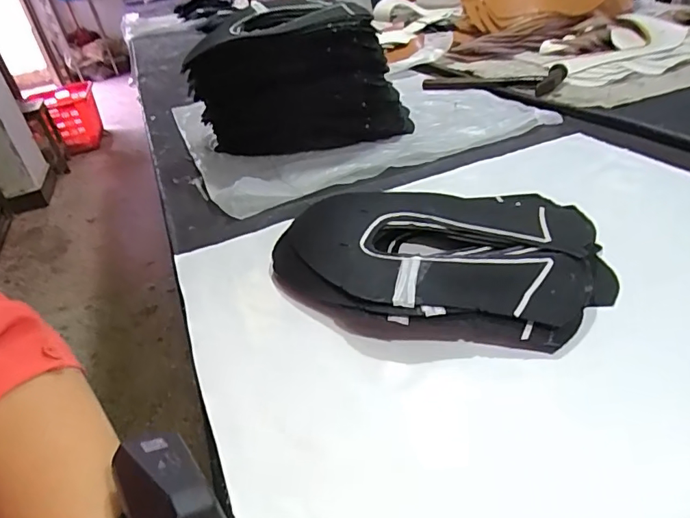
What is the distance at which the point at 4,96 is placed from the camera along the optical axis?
89.14 inches

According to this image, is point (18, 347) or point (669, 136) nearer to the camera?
point (18, 347)

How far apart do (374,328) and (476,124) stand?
0.41m

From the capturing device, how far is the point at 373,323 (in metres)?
0.36

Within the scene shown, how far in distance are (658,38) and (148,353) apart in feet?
4.80

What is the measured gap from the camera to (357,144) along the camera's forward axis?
0.65 m

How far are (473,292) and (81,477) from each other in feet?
0.84

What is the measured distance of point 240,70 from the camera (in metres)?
0.61

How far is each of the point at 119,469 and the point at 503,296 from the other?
255 millimetres

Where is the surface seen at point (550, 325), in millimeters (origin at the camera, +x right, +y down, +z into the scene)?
(136, 44, 329)

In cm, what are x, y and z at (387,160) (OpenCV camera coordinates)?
(5.0, -11.6, 58.4)

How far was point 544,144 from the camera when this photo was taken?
60.5cm

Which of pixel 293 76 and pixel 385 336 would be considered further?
pixel 293 76

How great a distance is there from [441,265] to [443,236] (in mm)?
63

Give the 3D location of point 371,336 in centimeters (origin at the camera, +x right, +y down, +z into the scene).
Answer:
(1.9, 5.6, 36.4)

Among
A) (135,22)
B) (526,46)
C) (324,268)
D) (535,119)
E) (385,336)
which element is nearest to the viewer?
(385,336)

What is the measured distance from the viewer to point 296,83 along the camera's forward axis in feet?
1.92

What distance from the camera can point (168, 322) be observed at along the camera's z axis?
60.99 inches

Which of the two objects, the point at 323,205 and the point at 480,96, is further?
the point at 480,96

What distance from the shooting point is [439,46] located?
0.91 metres

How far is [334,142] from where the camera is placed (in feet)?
2.21

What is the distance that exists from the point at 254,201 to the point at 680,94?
0.62m

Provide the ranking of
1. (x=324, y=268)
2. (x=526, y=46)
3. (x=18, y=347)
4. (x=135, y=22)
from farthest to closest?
1. (x=135, y=22)
2. (x=526, y=46)
3. (x=324, y=268)
4. (x=18, y=347)
